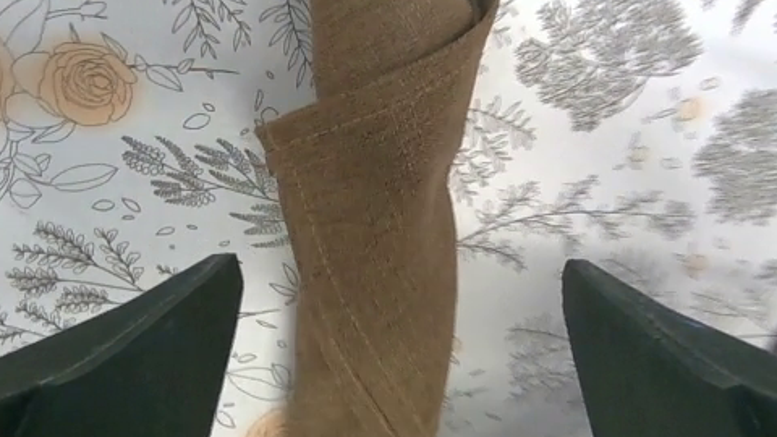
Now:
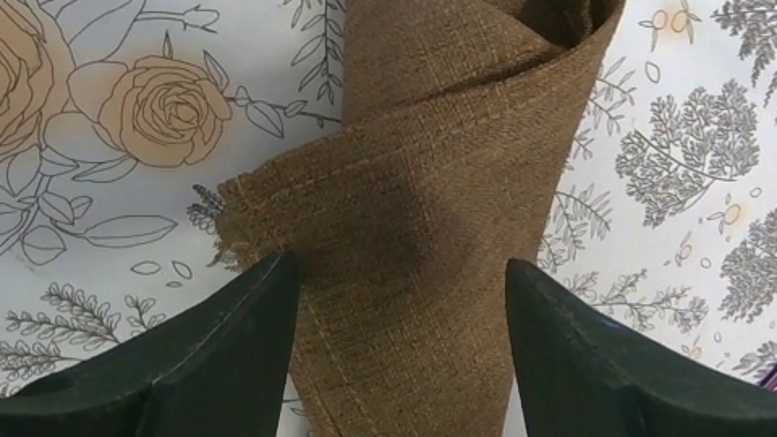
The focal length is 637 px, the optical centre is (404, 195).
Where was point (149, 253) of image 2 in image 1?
[103, 193]
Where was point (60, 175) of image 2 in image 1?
[23, 140]
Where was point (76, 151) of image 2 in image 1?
[30, 120]
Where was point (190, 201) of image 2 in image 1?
[122, 149]
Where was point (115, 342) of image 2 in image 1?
[96, 266]
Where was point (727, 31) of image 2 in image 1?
out of view
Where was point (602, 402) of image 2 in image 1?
on the gripper
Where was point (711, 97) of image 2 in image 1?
out of view
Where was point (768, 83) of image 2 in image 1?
out of view
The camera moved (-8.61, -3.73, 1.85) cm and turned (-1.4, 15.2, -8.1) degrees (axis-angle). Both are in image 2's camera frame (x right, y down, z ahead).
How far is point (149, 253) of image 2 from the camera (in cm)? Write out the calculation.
In image 1: (103, 193)
Lens distortion: small
Without the rotation = (103, 193) rotated by (1.4, -15.2, 8.1) degrees = (-134, 112)
Shift in x = -134 − 149 = -283 px
Pixels from centre = -134 − 404 = -538 px
Depth = (focal length × move right − pixels from centre × move ahead) / shift = (637 × (-8.61) − (-538) × 1.85) / (-283) = (-5484.57 − (-995.3)) / (-283) = -4489.27 / (-283) = 15.9 cm
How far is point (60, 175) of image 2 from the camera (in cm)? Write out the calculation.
In image 1: (23, 140)
Lens distortion: small
Without the rotation = (23, 140) rotated by (1.4, -15.2, 8.1) degrees = (-242, 30)
Shift in x = -242 − 60 = -302 px
Pixels from centre = -242 − 404 = -646 px
Depth = (focal length × move right − pixels from centre × move ahead) / shift = (637 × (-8.61) − (-646) × 1.85) / (-302) = (-5484.57 − (-1195.1)) / (-302) = -4289.47 / (-302) = 14.2 cm
